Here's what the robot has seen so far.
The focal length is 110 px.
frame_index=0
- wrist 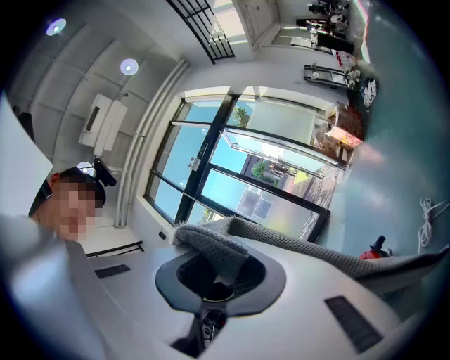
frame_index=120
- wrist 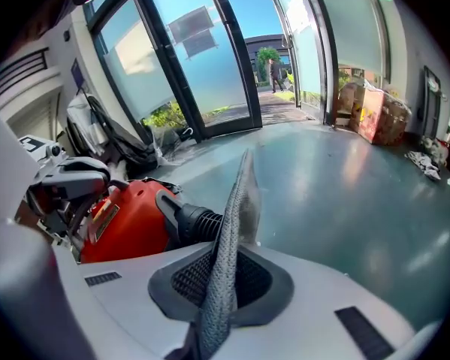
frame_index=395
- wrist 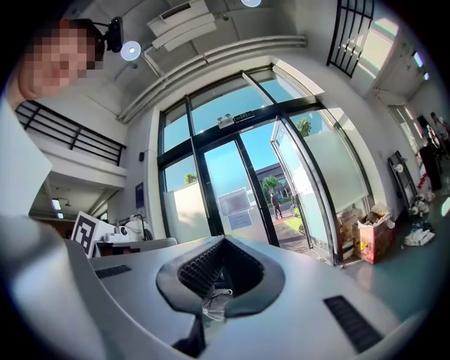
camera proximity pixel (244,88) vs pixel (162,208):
pixel (162,208)
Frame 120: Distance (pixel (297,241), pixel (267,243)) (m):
0.13
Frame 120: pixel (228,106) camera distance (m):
1.14
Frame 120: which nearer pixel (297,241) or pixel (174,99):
pixel (297,241)
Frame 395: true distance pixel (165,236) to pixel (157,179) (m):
1.02
